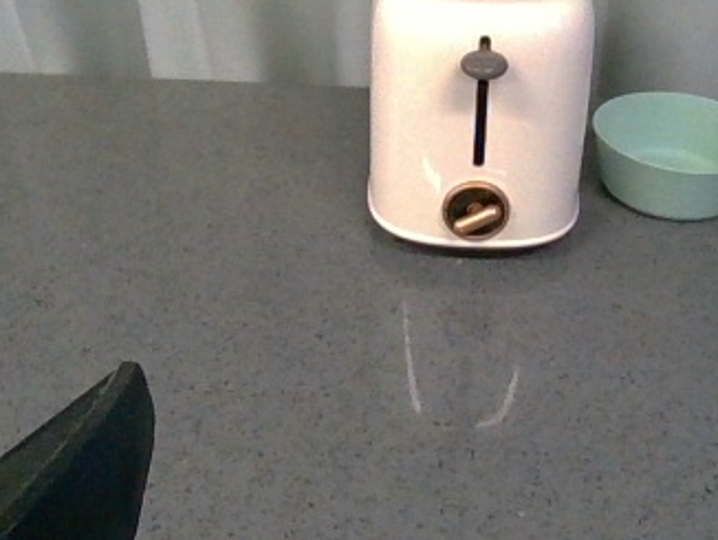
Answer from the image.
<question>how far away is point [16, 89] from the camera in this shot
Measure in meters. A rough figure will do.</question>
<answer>0.79</answer>
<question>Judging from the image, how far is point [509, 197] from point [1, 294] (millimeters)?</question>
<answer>306</answer>
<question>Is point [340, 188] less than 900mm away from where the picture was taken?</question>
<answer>Yes</answer>
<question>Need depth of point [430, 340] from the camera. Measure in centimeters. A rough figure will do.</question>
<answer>49</answer>
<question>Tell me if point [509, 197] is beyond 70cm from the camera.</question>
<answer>No</answer>
